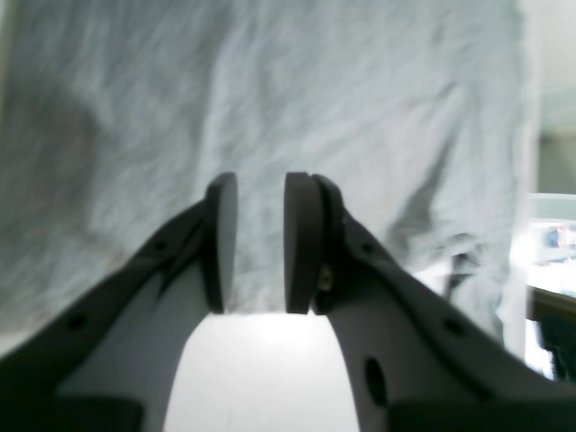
deeper object, the shirt at (295, 90) vs the surface at (123, 51): the shirt at (295, 90)
how much farther the surface at (471, 197) is than the surface at (222, 106): 8.0 inches
far object the surface at (415, 87) vs the surface at (479, 395): the surface at (415, 87)
measured depth of the surface at (263, 180): 6.9 inches
the surface at (242, 169) observed depth: 6.5 inches
